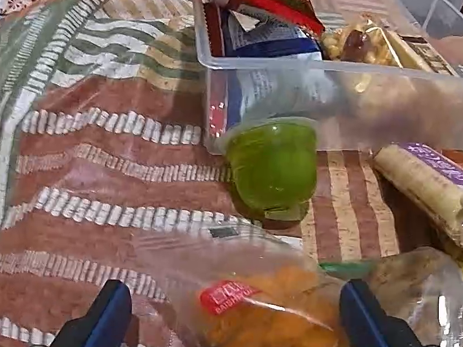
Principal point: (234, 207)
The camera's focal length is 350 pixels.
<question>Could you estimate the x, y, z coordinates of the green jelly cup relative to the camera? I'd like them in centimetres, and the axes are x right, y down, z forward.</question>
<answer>(1.7, -1.8, 16.8)</answer>
